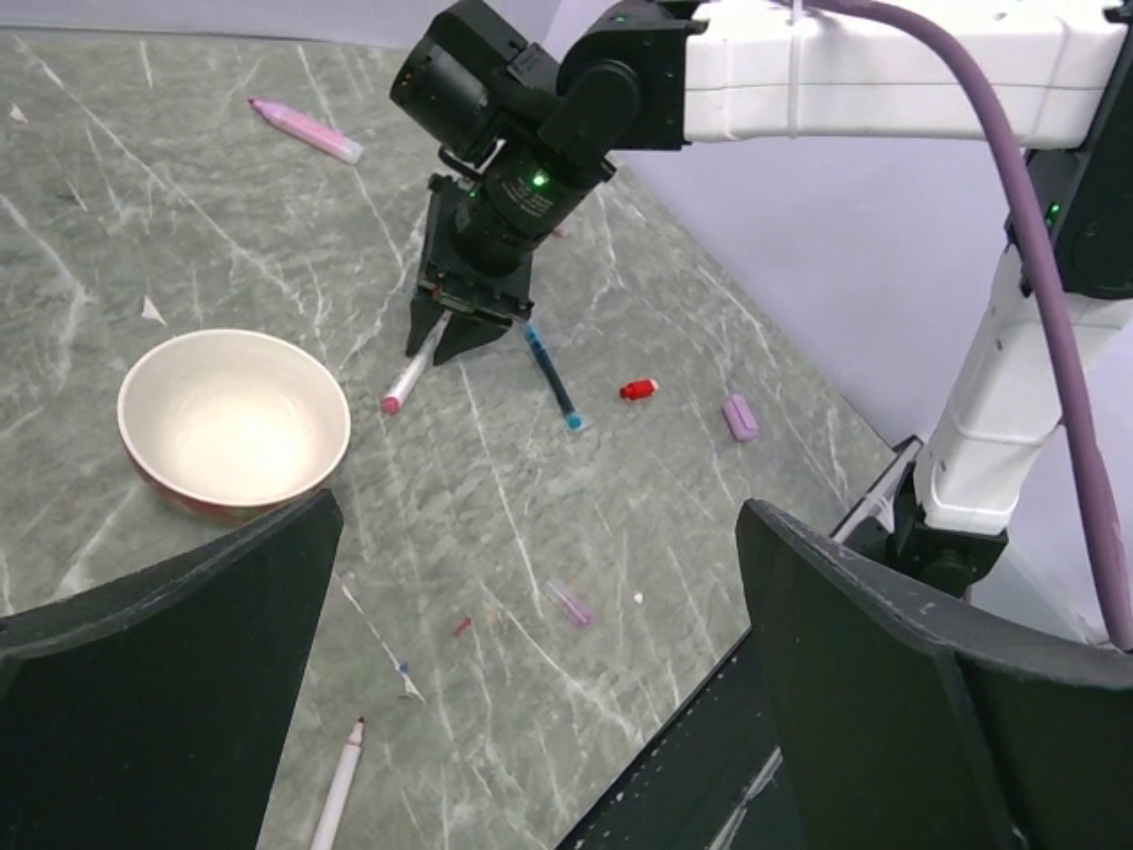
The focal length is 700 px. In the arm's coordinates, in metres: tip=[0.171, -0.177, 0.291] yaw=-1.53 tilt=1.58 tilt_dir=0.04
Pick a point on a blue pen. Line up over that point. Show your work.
Blue pen: pixel (572, 415)
Going straight down, the gripper lands at: (301, 786)
Offset right in the image ≈ 0.144 m
Offset up in the image ≈ 0.292 m
Image right, in the arm's axes = (cos(yaw), sin(yaw)) = (cos(-1.53), sin(-1.53)) = (0.041, -0.999)
Image up, in the arm's axes = (-sin(yaw), cos(yaw)) = (0.999, 0.041)
Move = offset right × image right + offset up × image up = 0.144 × (0.041, -0.999) + 0.292 × (0.999, 0.041) = (0.298, -0.132) m
Target = tip + move = (0.171, -0.177) + (0.298, -0.132) = (0.469, -0.309) m
Distance to move = √(0.298² + (-0.132)²) = 0.326 m
Lined up already (within 0.02 m)? 0.326 ≥ 0.02, so no
